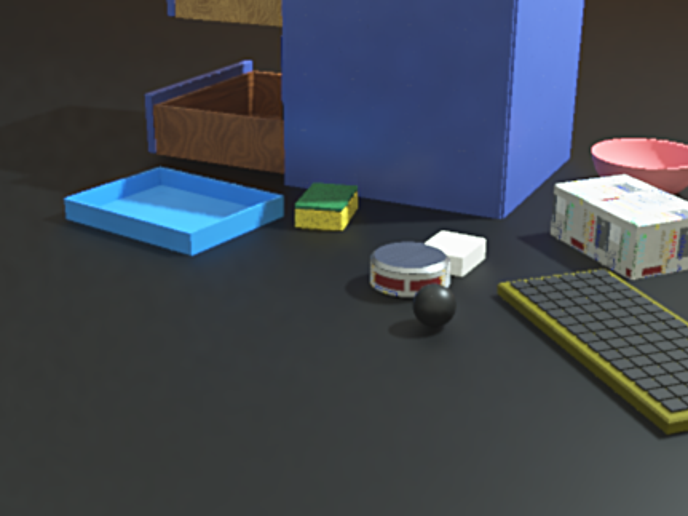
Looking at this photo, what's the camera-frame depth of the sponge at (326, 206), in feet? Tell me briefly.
Roughly 4.2 ft.
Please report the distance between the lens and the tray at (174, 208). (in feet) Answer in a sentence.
It's about 4.5 ft away.
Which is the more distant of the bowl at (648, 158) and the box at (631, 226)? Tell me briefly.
The bowl, I'd say.
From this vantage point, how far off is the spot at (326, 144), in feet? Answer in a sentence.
Its depth is about 4.7 ft.
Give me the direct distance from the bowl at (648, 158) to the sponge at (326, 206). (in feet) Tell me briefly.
1.6 ft or so.
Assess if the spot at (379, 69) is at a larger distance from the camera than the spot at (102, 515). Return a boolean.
true
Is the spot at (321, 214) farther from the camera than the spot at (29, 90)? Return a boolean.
false
